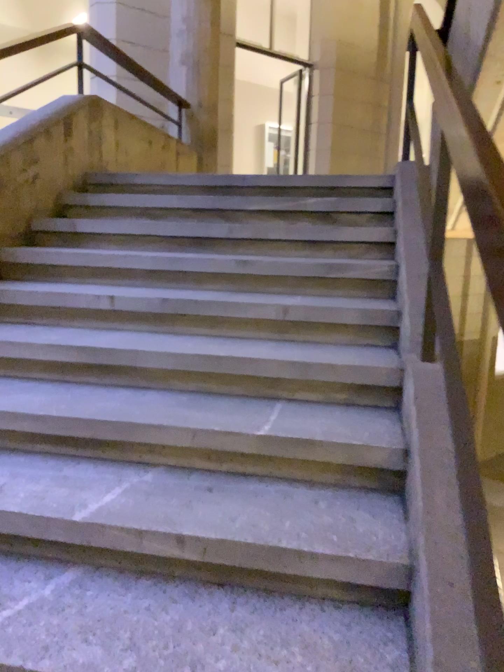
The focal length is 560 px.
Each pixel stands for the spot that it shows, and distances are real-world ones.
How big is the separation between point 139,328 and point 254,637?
1343 millimetres

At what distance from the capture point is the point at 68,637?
1.22m

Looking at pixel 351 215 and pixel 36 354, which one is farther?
pixel 351 215

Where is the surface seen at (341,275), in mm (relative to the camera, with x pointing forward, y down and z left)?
(2541, -239, -407)

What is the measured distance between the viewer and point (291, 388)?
1998mm

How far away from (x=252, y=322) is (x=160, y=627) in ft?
4.24

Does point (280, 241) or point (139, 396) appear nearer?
point (139, 396)

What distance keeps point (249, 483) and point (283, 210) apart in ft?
5.82

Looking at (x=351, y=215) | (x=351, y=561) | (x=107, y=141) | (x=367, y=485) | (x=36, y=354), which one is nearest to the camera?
(x=351, y=561)

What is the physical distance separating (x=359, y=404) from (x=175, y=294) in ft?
3.00

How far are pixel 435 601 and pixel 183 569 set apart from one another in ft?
2.06

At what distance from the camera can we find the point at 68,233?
2.91 metres

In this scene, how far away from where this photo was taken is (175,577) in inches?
56.4

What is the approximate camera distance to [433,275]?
1.58 m

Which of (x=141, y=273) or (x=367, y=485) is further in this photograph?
(x=141, y=273)

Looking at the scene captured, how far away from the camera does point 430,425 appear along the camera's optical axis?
1.54 m

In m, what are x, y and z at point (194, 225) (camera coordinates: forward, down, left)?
(2.91, -0.53, 0.29)

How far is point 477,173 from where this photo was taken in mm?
1022

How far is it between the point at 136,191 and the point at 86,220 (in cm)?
47

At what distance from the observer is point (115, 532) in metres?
1.43

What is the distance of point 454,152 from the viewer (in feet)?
3.87

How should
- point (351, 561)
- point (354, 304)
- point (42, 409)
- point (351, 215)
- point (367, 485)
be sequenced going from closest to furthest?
1. point (351, 561)
2. point (367, 485)
3. point (42, 409)
4. point (354, 304)
5. point (351, 215)

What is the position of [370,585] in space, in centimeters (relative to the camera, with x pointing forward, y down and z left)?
(136, 62, -29)
